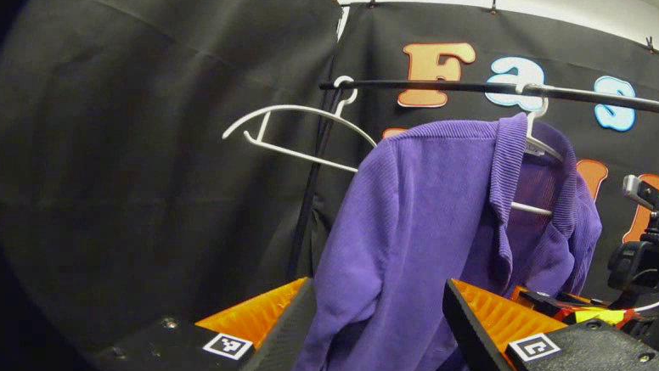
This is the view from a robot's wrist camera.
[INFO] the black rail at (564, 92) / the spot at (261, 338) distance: 0.402 m.
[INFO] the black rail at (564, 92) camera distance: 0.227 m.
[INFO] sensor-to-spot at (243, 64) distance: 0.655 m.
